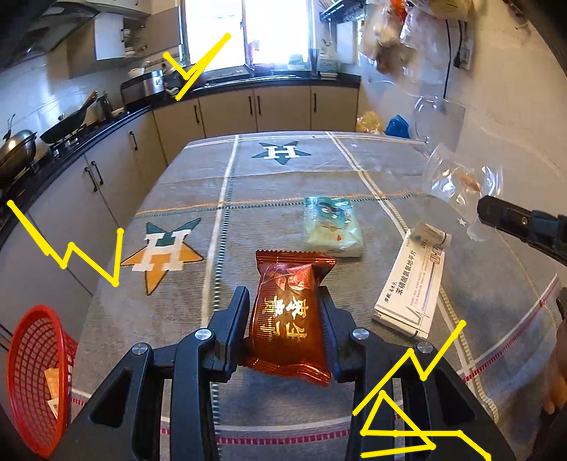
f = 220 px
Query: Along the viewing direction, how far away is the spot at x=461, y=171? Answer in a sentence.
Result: Relative to the camera, the spot at x=461, y=171 sits at a depth of 12.7 cm.
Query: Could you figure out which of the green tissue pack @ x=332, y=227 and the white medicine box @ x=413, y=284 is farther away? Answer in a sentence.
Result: From the camera's viewpoint, the farther of the green tissue pack @ x=332, y=227 and the white medicine box @ x=413, y=284 is the green tissue pack.
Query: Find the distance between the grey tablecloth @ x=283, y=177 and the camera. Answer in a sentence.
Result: From the viewpoint of this photo, the grey tablecloth @ x=283, y=177 is 31.2 cm away.
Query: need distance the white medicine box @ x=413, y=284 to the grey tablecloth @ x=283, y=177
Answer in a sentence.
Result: The real-world distance between the white medicine box @ x=413, y=284 and the grey tablecloth @ x=283, y=177 is approximately 22.7 cm.
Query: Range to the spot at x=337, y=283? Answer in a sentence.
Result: Looking through the camera, the spot at x=337, y=283 is about 18.0 cm away.
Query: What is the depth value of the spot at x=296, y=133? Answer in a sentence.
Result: As far as I can tell, the spot at x=296, y=133 is 45.9 cm from the camera.
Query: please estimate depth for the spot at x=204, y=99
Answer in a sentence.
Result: The scene depth at the spot at x=204, y=99 is 115.7 cm.
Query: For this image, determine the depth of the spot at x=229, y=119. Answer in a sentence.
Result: The z-distance from the camera to the spot at x=229, y=119 is 127.7 cm.
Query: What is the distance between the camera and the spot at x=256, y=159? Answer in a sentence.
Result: From the lens, the spot at x=256, y=159 is about 36.2 cm away.
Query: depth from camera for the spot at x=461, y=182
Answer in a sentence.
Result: The distance from the camera to the spot at x=461, y=182 comes out to 12.5 cm.
